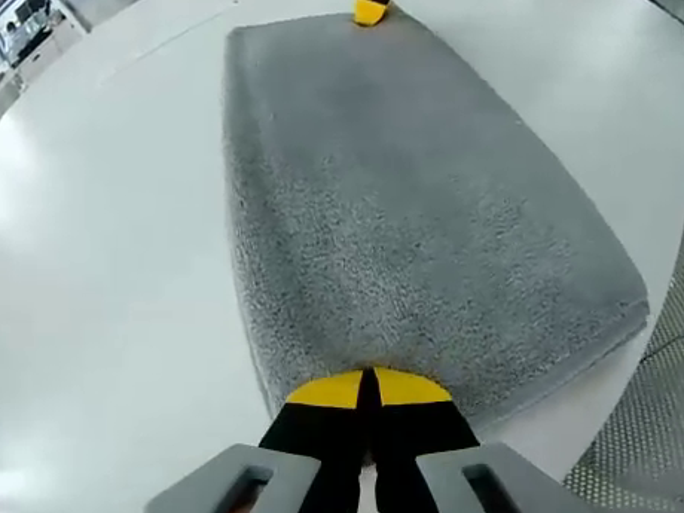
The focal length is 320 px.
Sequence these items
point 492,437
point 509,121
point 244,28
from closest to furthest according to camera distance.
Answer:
point 492,437 → point 509,121 → point 244,28

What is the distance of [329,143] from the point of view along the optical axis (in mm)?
157

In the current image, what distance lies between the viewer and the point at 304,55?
199 millimetres

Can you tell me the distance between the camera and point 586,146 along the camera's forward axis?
166mm

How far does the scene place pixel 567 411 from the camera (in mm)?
108

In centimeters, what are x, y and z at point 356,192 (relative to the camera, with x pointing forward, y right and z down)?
(14.2, 0.6, -2.9)

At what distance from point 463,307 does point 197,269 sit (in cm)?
13.3

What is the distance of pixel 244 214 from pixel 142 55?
382 mm

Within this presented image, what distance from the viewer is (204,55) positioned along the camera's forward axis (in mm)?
264

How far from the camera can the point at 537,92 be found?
0.628 feet

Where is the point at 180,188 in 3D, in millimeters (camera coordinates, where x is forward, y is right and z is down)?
(184, -107, -42)

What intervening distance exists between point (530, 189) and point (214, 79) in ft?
0.874

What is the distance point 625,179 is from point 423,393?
21.1 centimetres

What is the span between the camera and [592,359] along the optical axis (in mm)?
97

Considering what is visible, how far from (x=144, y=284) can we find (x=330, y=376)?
12.5 cm

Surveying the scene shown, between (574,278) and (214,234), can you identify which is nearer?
(574,278)

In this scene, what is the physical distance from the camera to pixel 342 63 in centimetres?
19.0

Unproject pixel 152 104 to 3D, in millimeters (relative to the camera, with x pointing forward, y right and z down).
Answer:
(237, -188, -137)

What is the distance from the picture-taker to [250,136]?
0.166m

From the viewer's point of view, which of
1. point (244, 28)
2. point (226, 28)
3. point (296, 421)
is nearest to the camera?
point (296, 421)

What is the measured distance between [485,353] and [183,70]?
0.351 metres

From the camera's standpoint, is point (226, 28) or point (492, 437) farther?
point (226, 28)

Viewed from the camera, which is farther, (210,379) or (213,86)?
(213,86)
